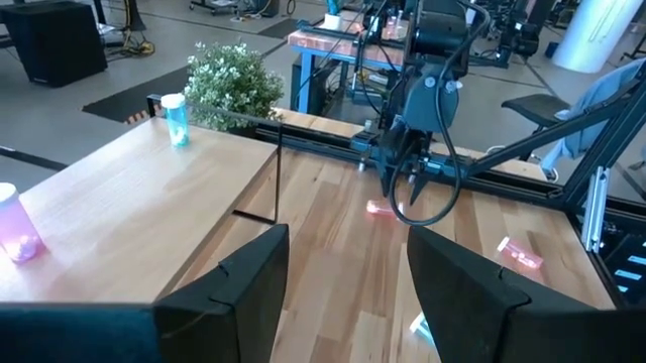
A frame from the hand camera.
To bring the camera into contact with one of the white cap at 174,100 or the pink bottle at 21,242, which needs less travel? Answer: The pink bottle
Suppose a depth sensor read the pink bottle at 21,242 as exactly as far away as the white cap at 174,100, and the reading for the white cap at 174,100 was accurate. Was the reading for the pink bottle at 21,242 too high or too low? Answer: Too high
With a barrier placed midway between the pink bottle at 21,242 and the white cap at 174,100, which side of it in the image, right or left, would the arm reach to grab the pink bottle at 21,242? Answer: Left
After mirroring the image horizontally, which of the two has the larger x coordinate, the white cap at 174,100 or the pink bottle at 21,242? Answer: The pink bottle
